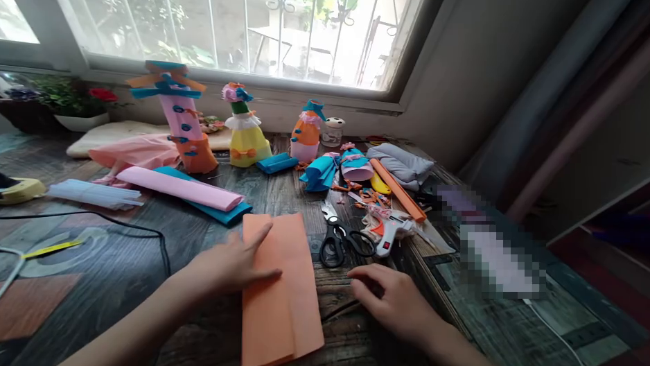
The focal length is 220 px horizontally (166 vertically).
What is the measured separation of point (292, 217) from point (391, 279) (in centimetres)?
24.0

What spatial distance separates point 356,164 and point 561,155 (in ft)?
2.467

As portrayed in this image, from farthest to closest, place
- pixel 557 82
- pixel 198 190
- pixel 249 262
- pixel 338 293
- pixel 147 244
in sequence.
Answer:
pixel 557 82 → pixel 198 190 → pixel 147 244 → pixel 338 293 → pixel 249 262

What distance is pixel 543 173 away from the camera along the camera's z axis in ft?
2.331

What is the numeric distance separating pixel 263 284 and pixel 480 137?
3.745 feet

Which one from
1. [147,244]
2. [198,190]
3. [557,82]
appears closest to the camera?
[147,244]

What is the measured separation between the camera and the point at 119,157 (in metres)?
0.500

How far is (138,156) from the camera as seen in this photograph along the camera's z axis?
50.9 centimetres

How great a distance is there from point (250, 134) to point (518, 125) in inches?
35.77

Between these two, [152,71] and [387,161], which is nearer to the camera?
[152,71]

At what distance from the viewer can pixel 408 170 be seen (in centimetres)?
58.3

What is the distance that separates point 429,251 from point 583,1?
113.2 centimetres

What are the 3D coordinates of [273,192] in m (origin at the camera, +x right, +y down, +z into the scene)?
(-0.114, 0.023, 0.522)

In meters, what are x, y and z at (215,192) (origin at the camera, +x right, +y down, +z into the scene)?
(-0.203, 0.019, 0.452)

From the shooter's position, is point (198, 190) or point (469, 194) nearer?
point (198, 190)

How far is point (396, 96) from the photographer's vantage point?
0.736 m

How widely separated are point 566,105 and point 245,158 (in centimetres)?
100.2

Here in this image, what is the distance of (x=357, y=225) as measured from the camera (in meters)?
0.461

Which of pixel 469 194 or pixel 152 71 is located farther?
pixel 469 194

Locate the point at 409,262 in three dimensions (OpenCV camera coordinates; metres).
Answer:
(0.153, 0.183, 0.402)

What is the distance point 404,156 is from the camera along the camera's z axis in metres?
0.619

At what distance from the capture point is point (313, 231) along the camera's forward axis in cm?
43.6

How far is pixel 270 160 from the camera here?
0.581m
